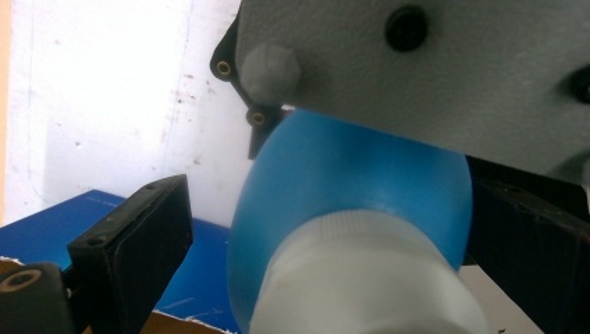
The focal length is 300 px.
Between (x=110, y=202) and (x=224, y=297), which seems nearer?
(x=224, y=297)

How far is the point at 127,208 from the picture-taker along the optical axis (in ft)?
0.264

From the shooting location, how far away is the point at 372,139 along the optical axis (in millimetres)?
68

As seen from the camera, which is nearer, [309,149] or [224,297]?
[309,149]

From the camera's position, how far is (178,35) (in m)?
0.342

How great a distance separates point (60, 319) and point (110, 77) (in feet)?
1.255

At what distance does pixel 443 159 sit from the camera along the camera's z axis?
7.3cm

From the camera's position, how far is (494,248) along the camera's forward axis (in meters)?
0.080

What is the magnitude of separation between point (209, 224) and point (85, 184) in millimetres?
175

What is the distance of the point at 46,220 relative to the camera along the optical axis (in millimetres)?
310

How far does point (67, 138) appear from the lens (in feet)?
1.257

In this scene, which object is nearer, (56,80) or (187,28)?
(187,28)

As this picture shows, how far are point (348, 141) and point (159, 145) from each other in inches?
14.18

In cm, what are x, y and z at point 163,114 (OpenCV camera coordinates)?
(-16.1, -6.4, 36.8)

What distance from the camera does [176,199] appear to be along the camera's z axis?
0.304 feet

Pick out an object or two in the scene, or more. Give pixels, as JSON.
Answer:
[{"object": "white cap", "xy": [362, 277]}]

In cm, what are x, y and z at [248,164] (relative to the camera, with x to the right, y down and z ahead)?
(-5.9, -0.3, 37.9)

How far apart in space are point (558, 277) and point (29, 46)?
0.500m
